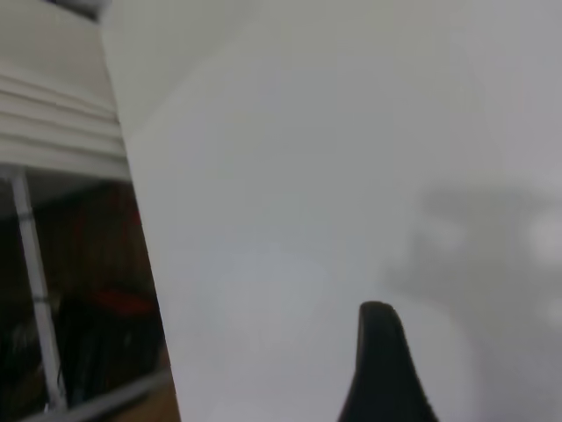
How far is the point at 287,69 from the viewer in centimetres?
60.0

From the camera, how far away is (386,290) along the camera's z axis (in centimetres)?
56.7

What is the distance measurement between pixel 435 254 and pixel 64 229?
2317mm

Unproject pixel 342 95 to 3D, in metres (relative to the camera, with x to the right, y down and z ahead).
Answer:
(0.060, -0.131, 0.577)

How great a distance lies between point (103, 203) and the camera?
95.72 inches

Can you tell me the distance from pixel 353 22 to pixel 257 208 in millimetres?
227

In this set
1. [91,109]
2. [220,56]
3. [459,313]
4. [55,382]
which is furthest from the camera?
[55,382]

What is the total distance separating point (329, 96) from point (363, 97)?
0.038 metres

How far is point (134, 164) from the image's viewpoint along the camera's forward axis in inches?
27.00

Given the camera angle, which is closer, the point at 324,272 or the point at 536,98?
the point at 536,98

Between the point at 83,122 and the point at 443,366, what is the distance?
517mm

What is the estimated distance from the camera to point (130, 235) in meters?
2.375

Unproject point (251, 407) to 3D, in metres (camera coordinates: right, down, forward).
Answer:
(-0.041, 0.222, 0.630)

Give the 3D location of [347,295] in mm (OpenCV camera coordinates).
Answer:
(65, 85, 584)

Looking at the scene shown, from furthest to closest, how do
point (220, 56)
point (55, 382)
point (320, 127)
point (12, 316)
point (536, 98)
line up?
point (12, 316) → point (55, 382) → point (220, 56) → point (320, 127) → point (536, 98)

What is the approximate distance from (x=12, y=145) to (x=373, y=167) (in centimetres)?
42.3

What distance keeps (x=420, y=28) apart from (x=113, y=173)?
0.432 meters

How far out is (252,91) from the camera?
619 millimetres

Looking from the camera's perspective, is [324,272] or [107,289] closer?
[324,272]

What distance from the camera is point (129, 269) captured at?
2.381 meters

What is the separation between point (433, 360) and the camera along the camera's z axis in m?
0.551

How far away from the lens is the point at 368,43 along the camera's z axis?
56.4 centimetres

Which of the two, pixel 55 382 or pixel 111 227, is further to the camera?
pixel 111 227
